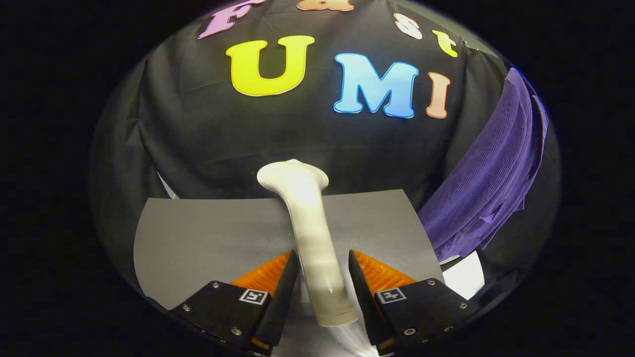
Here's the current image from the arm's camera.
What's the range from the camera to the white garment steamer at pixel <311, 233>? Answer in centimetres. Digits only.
15.7
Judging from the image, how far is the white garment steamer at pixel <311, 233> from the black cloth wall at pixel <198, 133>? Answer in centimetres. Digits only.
59.8
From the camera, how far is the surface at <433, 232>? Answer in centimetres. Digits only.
26.3
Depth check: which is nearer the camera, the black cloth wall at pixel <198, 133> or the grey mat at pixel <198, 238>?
grey mat
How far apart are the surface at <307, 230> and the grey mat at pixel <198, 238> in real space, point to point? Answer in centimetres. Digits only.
16.5
